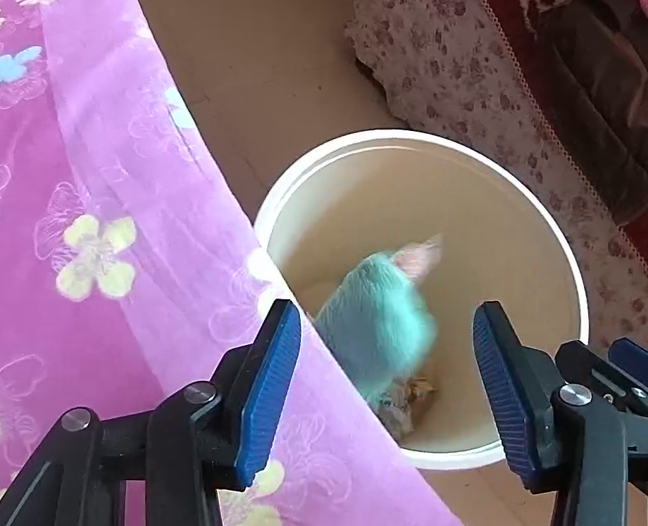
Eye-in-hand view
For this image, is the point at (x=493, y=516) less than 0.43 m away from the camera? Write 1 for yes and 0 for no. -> 0
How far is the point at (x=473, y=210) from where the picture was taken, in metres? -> The point at (x=473, y=210) sits about 0.385 m away.
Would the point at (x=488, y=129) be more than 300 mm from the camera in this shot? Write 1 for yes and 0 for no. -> 1
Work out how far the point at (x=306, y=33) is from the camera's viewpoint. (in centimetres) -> I'd say 95.1 cm.
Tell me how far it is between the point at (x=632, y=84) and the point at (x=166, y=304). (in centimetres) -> Estimated: 52.8 cm.
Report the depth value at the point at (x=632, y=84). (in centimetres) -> That's 38.6 cm.
